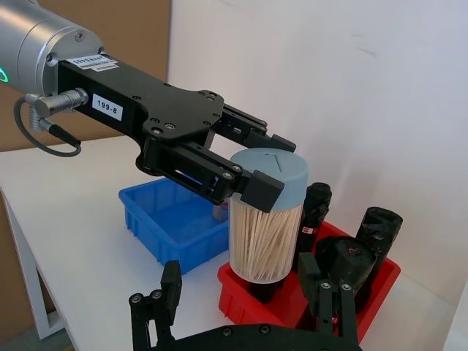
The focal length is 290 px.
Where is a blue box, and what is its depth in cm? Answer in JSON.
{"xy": [170, 219], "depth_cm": 56.0}
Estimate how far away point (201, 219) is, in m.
0.575
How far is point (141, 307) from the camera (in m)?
0.134
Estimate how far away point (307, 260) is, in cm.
15.6
